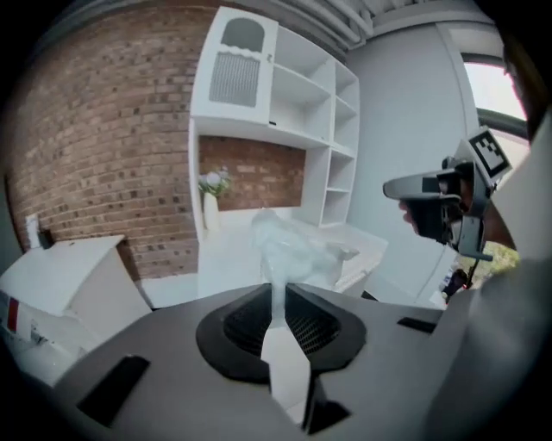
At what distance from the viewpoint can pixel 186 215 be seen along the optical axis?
2.276 ft

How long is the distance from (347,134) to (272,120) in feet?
1.799

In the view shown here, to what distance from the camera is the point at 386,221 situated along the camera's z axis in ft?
3.028

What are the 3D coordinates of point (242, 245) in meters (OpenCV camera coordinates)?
(-0.155, 0.115, 0.562)

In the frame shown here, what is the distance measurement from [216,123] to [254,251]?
1.789 feet

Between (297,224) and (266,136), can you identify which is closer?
(266,136)

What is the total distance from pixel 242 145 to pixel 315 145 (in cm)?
43.6

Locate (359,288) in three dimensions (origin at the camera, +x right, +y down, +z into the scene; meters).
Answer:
(0.560, 0.480, 0.748)

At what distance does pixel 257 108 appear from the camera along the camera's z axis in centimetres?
41.2

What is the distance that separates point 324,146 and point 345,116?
15.91 inches

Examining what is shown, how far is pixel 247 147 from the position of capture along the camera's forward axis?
0.730 m

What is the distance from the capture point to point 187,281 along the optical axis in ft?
2.458

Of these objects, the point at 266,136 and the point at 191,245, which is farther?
the point at 191,245

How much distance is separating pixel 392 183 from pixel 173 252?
1051 millimetres

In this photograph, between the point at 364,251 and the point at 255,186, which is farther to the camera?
the point at 255,186

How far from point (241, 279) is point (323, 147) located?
2.621 ft

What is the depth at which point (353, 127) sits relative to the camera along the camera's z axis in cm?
73.9

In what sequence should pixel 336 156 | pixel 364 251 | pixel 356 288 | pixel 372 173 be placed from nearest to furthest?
pixel 364 251 < pixel 356 288 < pixel 336 156 < pixel 372 173

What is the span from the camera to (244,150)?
0.726 m

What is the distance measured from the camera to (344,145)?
32.49 inches

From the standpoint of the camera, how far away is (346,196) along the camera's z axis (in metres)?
0.897

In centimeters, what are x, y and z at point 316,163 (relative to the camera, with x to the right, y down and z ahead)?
(24.9, -35.6, 76.8)

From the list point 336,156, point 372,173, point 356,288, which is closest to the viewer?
point 356,288
